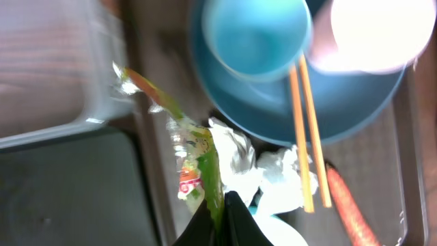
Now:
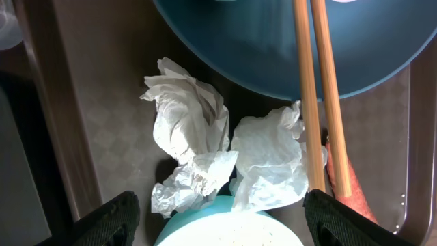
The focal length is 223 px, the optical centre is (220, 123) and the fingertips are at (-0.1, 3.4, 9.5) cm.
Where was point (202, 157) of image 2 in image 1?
[238, 179]
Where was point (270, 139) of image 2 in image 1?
[279, 168]
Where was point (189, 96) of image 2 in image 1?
[229, 140]
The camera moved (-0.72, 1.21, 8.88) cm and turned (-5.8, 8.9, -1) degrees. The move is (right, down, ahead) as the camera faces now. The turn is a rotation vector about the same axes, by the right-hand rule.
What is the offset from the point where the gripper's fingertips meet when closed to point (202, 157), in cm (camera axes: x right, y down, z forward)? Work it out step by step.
In image 1: (238, 179)
Lens distortion: small
Without the rotation = (238, 179) rotated by (5.8, -8.9, 1) degrees = (202, 155)
Disparity in y = 155 - 157 = -2 px, too small to triangulate
Estimated depth ≈ 13.7 cm
Right of the camera = (x - centre x) * depth / focal length = (202 - 220) * 13.7 / 223 = -1.1 cm
Down from the camera = (y - centre y) * depth / focal length = (157 - 123) * 13.7 / 223 = 2.1 cm
Offset = (right, down, depth) - fingertips = (-1.1, 2.1, 13.7) - (-0.1, 3.4, 9.5) = (-1.0, -1.3, 4.2) cm
Between the fingers? no
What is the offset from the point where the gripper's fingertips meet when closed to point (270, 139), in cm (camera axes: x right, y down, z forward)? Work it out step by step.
In image 1: (279, 168)
Lens distortion: small
Without the rotation = (279, 168) rotated by (5.8, -8.9, 1) degrees = (242, 145)
Disparity in x = 242 - 270 = -28 px
Pixels from centre = 242 - 220 = 22 px
Depth = (focal length * move right - pixels from centre * move ahead) / disparity = (223 * (-0.72) - 22 * 8.88) / (-28) = (-160.56 - 195.36) / (-28) = -355.92 / (-28) = 12.7 cm
Right of the camera = (x - centre x) * depth / focal length = (270 - 220) * 12.7 / 223 = 2.8 cm
Down from the camera = (y - centre y) * depth / focal length = (139 - 123) * 12.7 / 223 = 0.9 cm
Offset = (right, down, depth) - fingertips = (2.8, 0.9, 12.7) - (-0.1, 3.4, 9.5) = (2.9, -2.5, 3.2) cm
Between the fingers? no
